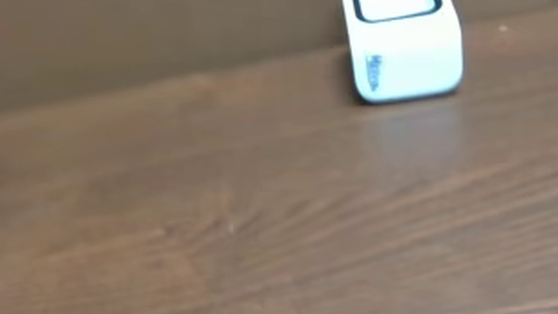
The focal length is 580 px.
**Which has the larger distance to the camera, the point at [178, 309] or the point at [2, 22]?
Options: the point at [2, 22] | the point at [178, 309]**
the point at [2, 22]

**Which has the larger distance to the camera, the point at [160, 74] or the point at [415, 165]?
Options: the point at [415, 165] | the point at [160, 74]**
the point at [160, 74]

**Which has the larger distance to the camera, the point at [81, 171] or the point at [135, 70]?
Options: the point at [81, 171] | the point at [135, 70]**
the point at [135, 70]

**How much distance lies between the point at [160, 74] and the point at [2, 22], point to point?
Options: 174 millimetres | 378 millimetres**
174 millimetres

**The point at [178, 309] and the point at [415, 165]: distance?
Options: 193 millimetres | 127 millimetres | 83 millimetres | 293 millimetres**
193 millimetres

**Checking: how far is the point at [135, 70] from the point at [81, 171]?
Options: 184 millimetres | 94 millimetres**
184 millimetres

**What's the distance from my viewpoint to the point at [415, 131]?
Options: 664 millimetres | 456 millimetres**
456 millimetres

